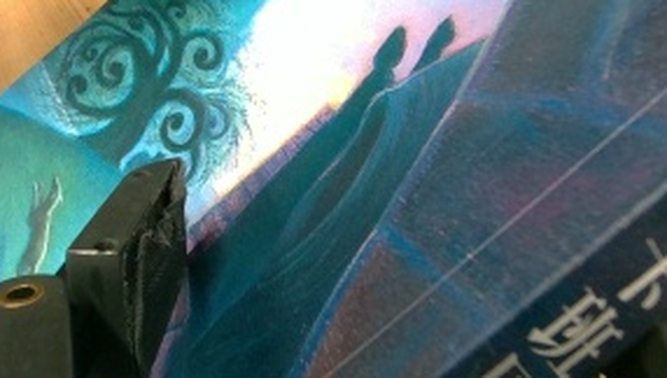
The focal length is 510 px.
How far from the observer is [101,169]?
0.507 feet

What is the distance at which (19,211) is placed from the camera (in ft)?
0.527

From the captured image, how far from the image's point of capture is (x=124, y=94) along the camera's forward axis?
0.525 ft

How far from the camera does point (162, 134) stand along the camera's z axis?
0.149 meters

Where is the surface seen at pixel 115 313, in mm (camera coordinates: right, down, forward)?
(-32, 18, 72)

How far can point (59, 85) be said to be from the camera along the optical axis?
0.168m

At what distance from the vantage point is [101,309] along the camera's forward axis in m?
0.071

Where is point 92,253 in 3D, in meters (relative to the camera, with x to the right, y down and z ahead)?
(-0.034, 0.009, 0.068)

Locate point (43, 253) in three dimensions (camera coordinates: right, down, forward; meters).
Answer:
(-0.093, 0.021, 0.152)

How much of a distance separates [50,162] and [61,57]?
4.1 cm

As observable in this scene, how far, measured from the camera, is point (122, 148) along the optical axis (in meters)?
0.154

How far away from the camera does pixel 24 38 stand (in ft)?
0.740

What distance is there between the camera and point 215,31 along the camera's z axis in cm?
15.6
